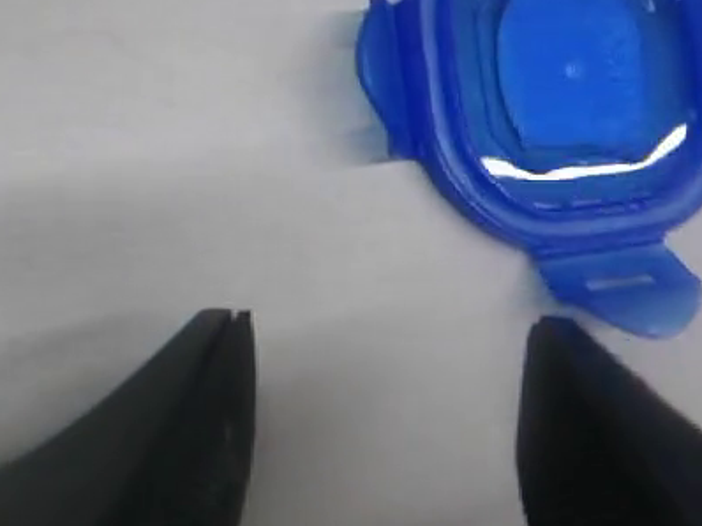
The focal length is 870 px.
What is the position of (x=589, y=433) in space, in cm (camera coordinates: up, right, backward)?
(-1.8, 2.5, -9.2)

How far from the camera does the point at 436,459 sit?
0.19 meters

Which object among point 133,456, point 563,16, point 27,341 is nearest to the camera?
point 133,456

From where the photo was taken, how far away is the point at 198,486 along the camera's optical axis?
95 millimetres

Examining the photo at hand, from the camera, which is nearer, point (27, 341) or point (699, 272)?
point (27, 341)

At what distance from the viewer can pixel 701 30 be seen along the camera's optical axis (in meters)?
0.20

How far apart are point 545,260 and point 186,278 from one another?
0.08 m

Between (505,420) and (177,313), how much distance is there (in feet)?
0.24

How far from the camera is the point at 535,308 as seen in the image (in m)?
0.20

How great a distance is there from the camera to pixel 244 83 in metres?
0.18

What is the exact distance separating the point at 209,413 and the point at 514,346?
4.32 inches

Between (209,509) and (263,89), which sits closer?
(209,509)

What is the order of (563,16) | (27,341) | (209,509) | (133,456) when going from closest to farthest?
(133,456) < (209,509) < (27,341) < (563,16)

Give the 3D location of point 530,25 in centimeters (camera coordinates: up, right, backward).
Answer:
(5.4, 4.1, -19.2)

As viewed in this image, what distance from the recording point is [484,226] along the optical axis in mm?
188

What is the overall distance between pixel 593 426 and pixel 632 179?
12.0cm

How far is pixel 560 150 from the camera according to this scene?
0.19 m

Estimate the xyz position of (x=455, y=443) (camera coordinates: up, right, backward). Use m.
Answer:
(-0.038, 0.023, -0.189)

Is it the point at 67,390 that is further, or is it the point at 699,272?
the point at 699,272

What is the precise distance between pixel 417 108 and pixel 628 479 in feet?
0.38

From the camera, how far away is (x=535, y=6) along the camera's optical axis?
0.631 feet

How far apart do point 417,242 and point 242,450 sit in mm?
84

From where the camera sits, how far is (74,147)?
0.17 meters
